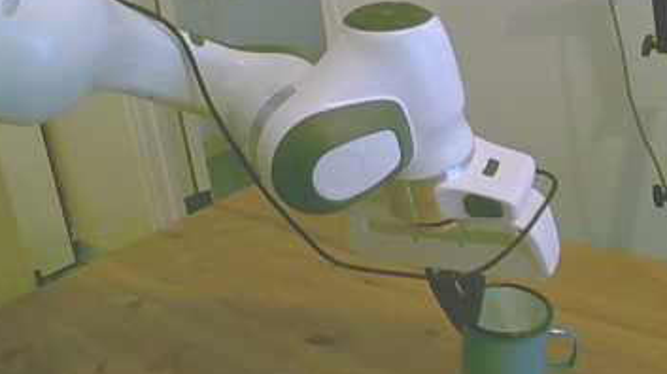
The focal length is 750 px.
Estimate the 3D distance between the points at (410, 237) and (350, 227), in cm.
6.2
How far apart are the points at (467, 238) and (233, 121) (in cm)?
22.4
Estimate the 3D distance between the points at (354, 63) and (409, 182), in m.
0.117
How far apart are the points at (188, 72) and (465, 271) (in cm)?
30.4
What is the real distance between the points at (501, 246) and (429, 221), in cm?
6.4
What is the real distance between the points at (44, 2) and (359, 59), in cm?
21.8
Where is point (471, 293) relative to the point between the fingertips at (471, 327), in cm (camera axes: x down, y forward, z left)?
-4.5, -4.4, 0.5
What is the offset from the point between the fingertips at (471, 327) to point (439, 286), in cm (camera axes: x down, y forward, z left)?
-4.9, -3.1, 3.4
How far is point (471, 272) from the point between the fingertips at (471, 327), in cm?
9.0
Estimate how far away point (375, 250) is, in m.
0.708
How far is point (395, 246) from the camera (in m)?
0.694
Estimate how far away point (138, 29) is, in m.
0.546
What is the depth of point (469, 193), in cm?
60.0
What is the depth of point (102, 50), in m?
0.462
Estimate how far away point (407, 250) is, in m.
0.690
